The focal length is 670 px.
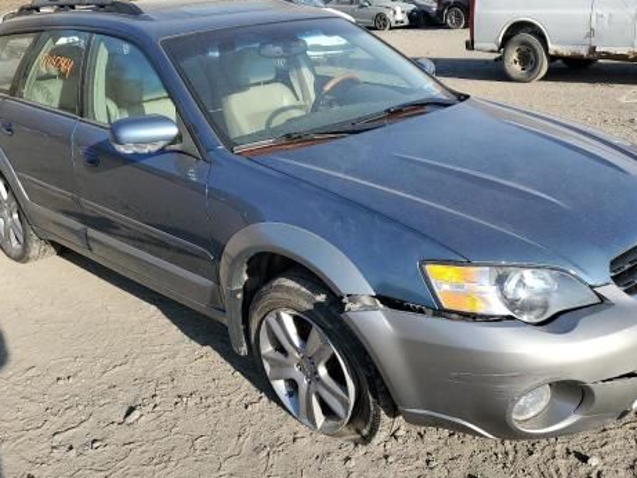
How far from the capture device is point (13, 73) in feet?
14.1

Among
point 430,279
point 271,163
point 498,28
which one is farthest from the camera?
point 498,28

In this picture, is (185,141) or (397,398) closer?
(397,398)

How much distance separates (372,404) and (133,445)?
105 cm

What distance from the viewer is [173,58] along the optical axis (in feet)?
10.1

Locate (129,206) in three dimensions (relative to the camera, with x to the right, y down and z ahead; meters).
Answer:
(-0.92, -0.16, 3.29)

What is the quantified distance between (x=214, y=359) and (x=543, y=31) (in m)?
8.65

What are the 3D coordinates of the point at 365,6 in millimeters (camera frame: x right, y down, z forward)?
(1654, -8203, 23408)

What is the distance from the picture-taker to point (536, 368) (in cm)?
208

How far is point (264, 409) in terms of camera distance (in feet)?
9.79

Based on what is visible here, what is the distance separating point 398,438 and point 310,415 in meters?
0.37

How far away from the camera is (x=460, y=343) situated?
2.13 metres

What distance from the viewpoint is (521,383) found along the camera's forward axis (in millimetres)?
2112

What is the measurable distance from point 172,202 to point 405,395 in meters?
1.37

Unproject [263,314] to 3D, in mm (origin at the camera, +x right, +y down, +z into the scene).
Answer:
(-222, 302, 2743)

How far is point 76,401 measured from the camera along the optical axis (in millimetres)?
3160

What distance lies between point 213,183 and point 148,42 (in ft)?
2.86

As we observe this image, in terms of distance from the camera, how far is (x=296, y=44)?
345 centimetres

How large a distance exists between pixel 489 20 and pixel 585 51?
1647 millimetres

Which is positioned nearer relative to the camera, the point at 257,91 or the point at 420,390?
the point at 420,390

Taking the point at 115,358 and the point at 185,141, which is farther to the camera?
the point at 115,358

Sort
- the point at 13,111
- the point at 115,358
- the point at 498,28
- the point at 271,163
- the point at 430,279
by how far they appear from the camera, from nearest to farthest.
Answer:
the point at 430,279 → the point at 271,163 → the point at 115,358 → the point at 13,111 → the point at 498,28

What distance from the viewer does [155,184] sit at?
3.09 meters
